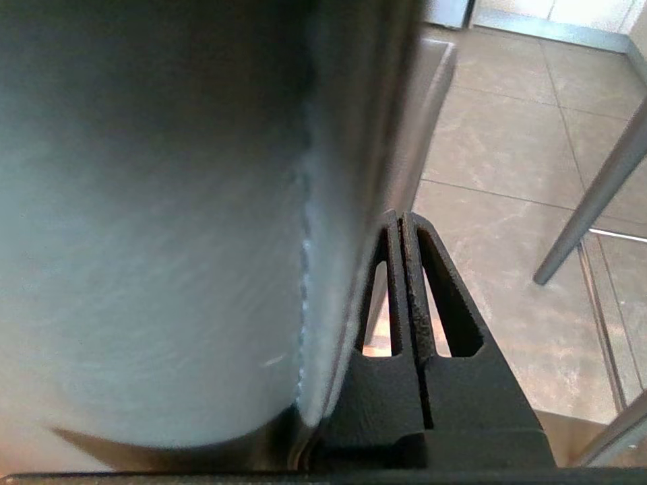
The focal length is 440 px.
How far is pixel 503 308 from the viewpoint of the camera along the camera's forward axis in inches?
36.35

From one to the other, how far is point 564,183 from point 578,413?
752 mm

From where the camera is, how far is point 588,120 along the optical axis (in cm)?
152.7

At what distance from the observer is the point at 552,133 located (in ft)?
4.757

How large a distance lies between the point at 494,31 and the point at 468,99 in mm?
726

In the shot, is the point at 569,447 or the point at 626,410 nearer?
the point at 626,410

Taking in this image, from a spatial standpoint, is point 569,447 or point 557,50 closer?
point 569,447

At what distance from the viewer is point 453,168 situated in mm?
1268

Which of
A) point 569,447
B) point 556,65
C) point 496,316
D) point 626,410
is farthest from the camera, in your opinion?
point 556,65

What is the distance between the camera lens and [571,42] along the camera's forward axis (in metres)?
1.939

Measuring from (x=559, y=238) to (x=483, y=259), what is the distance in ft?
0.634

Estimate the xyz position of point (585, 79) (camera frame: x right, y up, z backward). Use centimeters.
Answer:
(113.6, 71.0, -177.1)

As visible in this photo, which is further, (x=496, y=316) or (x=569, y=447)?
(x=496, y=316)

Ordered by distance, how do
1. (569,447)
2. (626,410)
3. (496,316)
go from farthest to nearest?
1. (496,316)
2. (569,447)
3. (626,410)

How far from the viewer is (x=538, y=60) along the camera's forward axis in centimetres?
186.9

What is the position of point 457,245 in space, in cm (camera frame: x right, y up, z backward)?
(33.4, -0.8, -104.6)

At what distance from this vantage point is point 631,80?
1796 millimetres

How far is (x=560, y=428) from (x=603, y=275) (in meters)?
0.450

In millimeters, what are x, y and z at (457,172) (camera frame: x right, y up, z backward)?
(402, 209, -1258)

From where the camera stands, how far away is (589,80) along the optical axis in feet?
5.815

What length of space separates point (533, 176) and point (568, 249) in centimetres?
47.4

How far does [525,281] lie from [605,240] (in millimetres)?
313

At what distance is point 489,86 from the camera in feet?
5.438
